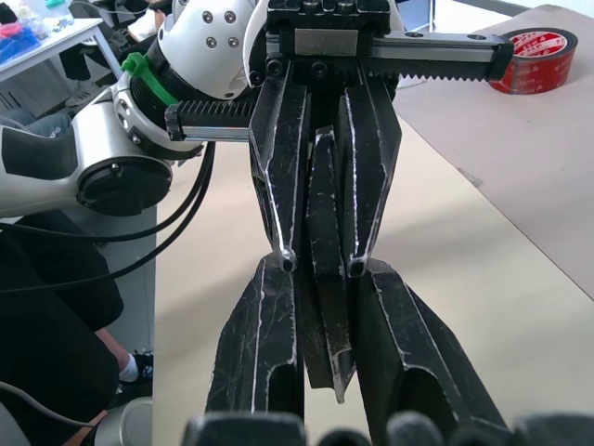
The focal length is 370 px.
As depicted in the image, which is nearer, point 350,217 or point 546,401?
point 350,217

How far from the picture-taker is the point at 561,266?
328 mm

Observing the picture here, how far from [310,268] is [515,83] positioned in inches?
23.18

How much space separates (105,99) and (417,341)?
0.271 meters

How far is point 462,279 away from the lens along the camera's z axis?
341 mm

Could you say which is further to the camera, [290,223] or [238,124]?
[238,124]

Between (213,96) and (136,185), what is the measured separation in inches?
3.46

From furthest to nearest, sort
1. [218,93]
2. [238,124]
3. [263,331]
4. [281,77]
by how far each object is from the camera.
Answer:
[218,93] > [238,124] > [281,77] > [263,331]

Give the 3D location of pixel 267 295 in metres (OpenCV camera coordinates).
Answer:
(-0.005, 0.014, 0.069)

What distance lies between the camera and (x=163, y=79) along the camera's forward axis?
216mm

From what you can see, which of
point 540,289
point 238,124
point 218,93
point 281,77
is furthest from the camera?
point 540,289

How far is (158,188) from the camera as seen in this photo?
266 mm

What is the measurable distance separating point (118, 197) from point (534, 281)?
354mm

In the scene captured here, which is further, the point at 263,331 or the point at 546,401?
the point at 546,401

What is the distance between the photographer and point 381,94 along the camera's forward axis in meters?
0.107

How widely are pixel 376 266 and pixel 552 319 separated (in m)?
0.303

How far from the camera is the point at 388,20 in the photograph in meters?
0.111

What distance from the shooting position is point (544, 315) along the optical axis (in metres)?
0.300

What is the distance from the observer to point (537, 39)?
558mm

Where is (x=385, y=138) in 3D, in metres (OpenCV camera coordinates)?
(0.024, -0.021, 0.096)

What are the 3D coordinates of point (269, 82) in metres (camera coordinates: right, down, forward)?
(-0.008, -0.043, 0.112)

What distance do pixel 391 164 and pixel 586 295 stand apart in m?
0.319

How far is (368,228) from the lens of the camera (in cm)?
7.9
